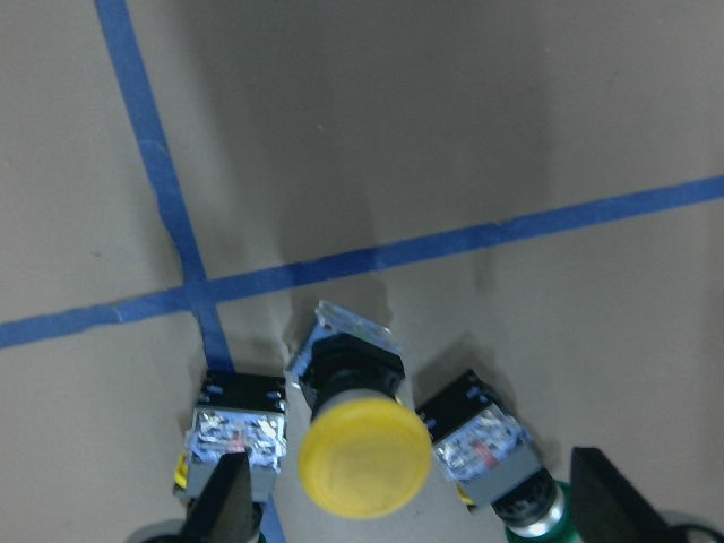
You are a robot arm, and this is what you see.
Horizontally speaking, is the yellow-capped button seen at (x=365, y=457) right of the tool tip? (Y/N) N
